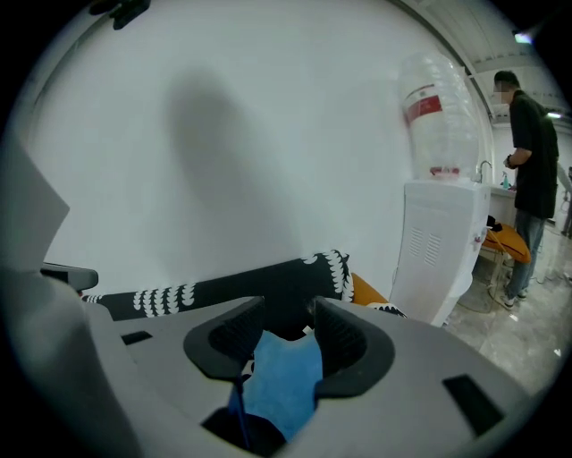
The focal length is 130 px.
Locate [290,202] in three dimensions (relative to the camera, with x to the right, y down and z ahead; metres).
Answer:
(0.001, -0.081, 0.384)

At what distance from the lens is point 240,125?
299 millimetres

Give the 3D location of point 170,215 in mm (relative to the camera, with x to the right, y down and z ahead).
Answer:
(-354, -45, 320)

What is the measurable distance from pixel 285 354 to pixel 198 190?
478 mm

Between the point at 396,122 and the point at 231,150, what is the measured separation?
629 mm

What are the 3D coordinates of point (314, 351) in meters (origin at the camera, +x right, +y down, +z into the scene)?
(0.056, 0.285, 0.254)

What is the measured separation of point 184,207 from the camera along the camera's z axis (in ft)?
1.07

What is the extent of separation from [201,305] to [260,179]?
41.3 centimetres

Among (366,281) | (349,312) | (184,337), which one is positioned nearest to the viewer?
(184,337)

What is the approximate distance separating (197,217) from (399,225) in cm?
76.0

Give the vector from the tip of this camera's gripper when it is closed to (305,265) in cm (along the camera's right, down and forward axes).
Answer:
(5.2, 5.4, 30.0)

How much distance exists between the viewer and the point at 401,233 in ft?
1.70

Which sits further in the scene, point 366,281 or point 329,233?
point 366,281

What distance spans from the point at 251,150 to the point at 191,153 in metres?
0.17

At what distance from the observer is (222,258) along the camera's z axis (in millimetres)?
386

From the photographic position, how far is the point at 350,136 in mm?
362

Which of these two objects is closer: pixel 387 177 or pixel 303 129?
pixel 303 129

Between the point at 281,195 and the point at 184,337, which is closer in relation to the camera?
the point at 184,337

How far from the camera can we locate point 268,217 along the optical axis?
0.38 m

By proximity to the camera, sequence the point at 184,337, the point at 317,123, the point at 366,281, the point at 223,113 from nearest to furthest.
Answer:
the point at 184,337 → the point at 223,113 → the point at 317,123 → the point at 366,281

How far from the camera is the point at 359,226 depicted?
456 mm

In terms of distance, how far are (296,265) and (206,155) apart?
1.340 ft

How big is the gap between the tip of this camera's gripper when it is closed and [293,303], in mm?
313

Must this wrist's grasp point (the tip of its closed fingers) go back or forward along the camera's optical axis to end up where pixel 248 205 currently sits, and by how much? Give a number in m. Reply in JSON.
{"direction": "forward", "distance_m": 0.256}

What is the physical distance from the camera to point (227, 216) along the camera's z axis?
358 millimetres

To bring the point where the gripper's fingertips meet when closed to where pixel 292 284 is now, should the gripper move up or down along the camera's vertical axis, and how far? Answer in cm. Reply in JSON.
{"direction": "down", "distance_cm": 10.8}

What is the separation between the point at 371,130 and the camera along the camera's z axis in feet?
1.20
